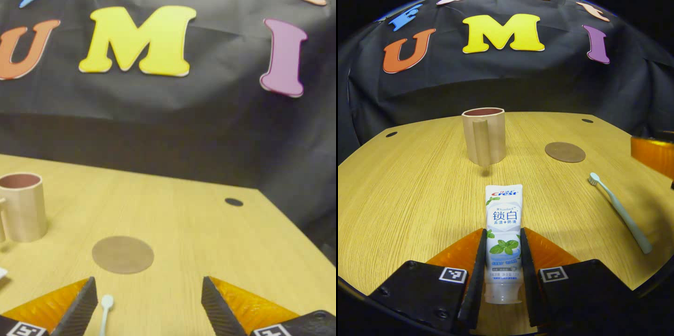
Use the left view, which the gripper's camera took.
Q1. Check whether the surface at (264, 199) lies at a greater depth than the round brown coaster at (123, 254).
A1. Yes

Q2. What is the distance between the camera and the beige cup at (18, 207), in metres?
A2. 0.247 metres

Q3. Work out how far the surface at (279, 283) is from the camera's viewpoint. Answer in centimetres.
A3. 24.8 centimetres

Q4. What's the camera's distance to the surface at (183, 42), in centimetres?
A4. 57.6 centimetres

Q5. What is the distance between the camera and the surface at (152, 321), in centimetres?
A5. 17.9 centimetres

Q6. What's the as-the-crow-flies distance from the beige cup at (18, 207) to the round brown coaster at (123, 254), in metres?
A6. 0.172 metres

